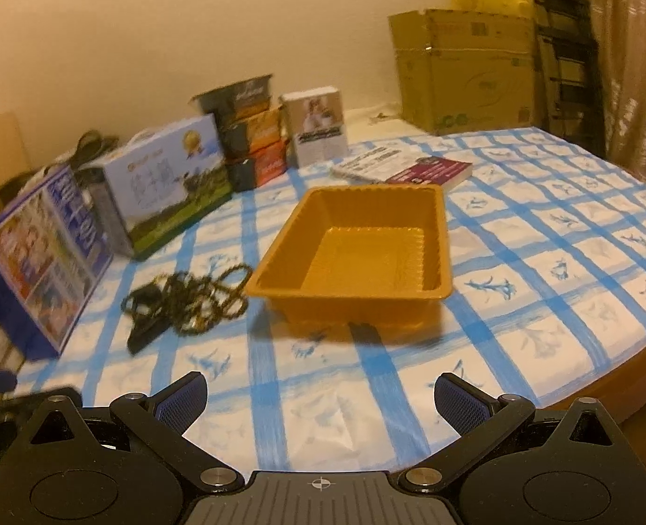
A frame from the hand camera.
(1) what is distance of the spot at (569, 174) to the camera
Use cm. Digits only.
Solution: 66.4
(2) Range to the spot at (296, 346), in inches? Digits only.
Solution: 14.5
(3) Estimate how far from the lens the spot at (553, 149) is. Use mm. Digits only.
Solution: 804
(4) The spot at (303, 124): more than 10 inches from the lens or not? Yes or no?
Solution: yes
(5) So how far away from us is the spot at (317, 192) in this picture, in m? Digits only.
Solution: 0.555
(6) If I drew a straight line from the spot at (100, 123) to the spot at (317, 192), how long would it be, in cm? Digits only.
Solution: 117.5
